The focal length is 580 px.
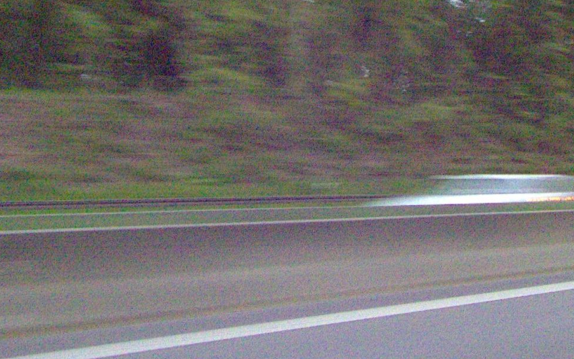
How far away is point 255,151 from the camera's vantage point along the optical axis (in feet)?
114

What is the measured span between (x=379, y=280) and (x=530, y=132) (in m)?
43.6

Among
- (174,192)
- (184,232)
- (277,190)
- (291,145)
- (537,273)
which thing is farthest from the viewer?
(291,145)

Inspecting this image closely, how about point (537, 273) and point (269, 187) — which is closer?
point (537, 273)

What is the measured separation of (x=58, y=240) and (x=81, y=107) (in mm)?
27176

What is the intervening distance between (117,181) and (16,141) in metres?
5.67

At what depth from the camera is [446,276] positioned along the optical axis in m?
6.96

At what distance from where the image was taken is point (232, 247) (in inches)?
235

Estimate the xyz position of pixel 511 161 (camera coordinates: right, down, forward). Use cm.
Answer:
(1688, -131, 4243)

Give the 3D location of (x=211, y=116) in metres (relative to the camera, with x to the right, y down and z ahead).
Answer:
(-4.50, -3.65, 35.64)

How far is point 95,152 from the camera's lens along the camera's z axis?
29.3 metres

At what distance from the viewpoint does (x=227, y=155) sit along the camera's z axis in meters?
33.4

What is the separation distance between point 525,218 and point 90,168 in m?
24.6

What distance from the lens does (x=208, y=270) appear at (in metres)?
5.84

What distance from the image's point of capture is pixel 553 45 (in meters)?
46.8

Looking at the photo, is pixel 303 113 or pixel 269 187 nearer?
pixel 269 187

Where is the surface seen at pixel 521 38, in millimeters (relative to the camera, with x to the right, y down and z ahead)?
(20465, -11793, 49065)

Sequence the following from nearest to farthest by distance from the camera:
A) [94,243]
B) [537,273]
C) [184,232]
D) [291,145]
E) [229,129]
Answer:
1. [94,243]
2. [184,232]
3. [537,273]
4. [229,129]
5. [291,145]

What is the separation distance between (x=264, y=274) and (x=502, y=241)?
11.5 ft

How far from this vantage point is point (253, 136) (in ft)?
119

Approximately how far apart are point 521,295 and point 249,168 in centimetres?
2606

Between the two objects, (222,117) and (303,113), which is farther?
(303,113)

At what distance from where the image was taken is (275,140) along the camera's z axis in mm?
36073
